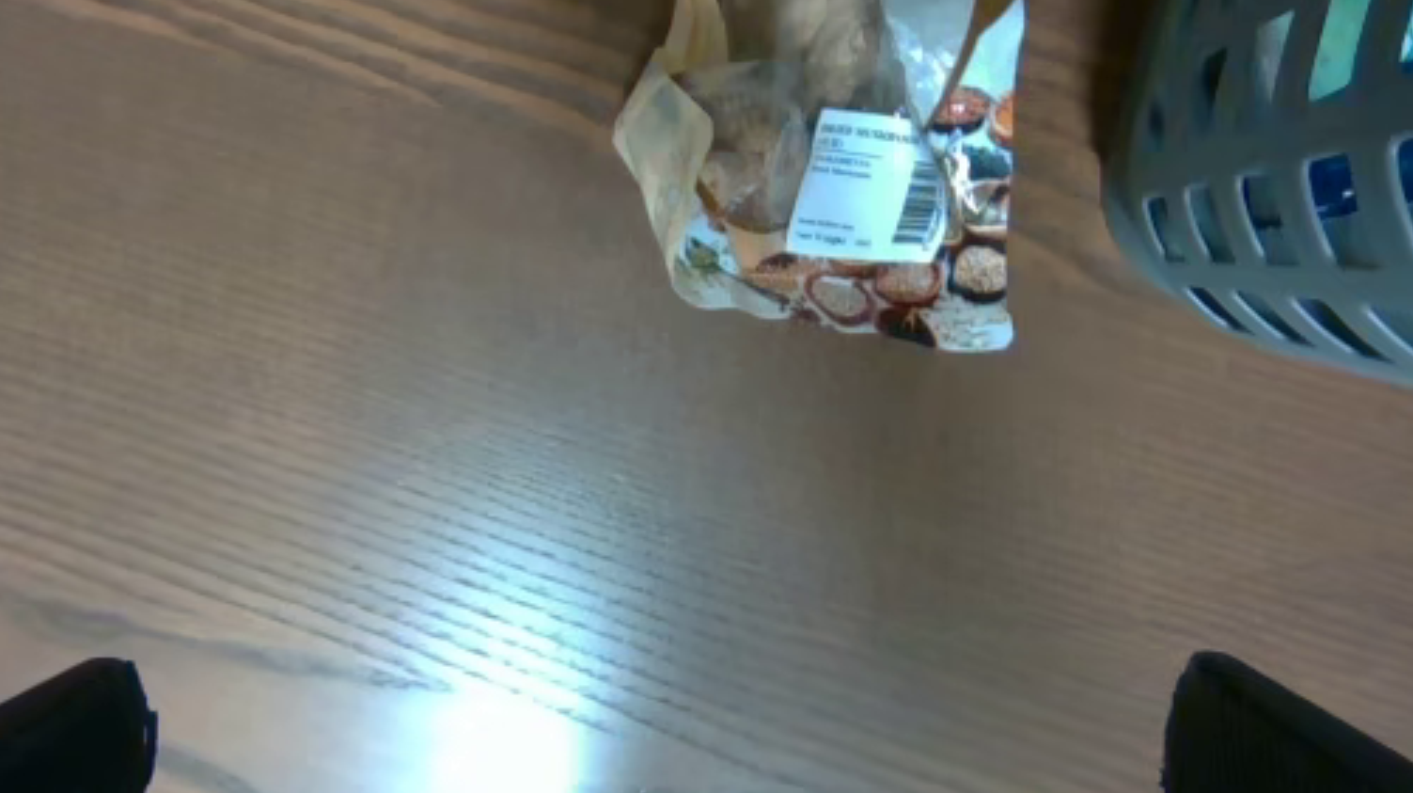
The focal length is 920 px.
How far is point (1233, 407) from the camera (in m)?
0.28
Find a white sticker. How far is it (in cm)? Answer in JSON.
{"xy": [870, 210], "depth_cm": 25.7}
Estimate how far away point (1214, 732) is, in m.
0.08
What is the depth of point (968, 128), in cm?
26.6
